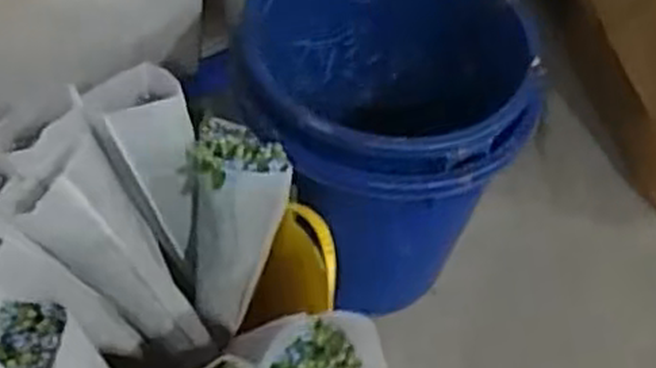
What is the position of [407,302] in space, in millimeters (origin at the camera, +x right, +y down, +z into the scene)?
(143, 212, 1537)

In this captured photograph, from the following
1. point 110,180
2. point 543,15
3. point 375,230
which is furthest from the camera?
point 543,15

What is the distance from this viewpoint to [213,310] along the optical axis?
125.2 cm

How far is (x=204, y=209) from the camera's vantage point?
1.147m

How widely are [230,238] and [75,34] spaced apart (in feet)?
1.253

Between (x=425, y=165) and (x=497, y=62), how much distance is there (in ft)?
1.340

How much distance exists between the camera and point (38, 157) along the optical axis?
1066mm

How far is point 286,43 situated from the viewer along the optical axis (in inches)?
53.29

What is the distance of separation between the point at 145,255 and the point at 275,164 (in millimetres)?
209

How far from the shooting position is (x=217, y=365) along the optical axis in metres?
0.913

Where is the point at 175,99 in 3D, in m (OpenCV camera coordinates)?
(-0.193, -0.107, 1.091)

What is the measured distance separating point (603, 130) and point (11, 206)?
1.220m

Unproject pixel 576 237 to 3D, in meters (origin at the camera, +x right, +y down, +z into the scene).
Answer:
(0.470, 0.101, 1.604)

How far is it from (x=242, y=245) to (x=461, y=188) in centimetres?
31.0

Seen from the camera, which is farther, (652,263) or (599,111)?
(599,111)

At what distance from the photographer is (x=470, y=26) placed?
1426 mm

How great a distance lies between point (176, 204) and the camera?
1194 mm

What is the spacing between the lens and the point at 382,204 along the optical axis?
1187 millimetres

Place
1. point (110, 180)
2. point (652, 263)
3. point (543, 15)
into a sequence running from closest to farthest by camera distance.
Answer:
point (110, 180) < point (652, 263) < point (543, 15)

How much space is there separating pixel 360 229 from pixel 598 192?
0.749m

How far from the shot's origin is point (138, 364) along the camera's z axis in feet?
3.937

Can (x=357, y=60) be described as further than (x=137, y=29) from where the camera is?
Yes
